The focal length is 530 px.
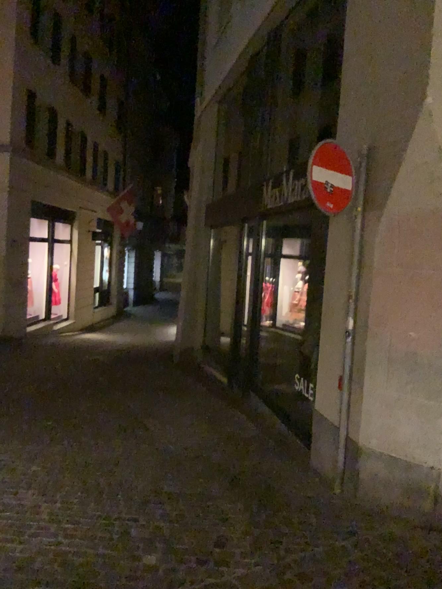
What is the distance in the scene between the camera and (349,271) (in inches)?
168

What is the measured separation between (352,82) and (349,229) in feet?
4.00

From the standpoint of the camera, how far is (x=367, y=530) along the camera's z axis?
350 cm

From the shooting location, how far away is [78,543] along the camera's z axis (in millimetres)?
3079

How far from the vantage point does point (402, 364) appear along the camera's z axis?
378 centimetres

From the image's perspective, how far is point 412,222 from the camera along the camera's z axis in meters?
3.67

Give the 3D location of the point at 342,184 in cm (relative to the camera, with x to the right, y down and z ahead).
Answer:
(89, -80, 388)

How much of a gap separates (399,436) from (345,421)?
21.0 inches

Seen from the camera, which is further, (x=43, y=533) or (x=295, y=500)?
(x=295, y=500)

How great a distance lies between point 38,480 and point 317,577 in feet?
7.06

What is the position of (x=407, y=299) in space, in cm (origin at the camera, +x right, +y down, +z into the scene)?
(131, 3, 374)

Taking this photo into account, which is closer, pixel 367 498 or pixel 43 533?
pixel 43 533

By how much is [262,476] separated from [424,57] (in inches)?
131

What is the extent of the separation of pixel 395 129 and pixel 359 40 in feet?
3.72

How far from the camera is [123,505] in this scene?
11.9 feet

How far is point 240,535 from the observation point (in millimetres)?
3295

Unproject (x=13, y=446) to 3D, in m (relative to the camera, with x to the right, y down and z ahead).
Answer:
(-1.80, 1.32, 4.65)

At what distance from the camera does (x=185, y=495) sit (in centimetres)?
389

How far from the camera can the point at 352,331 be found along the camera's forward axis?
4.16 m

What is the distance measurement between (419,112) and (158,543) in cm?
314
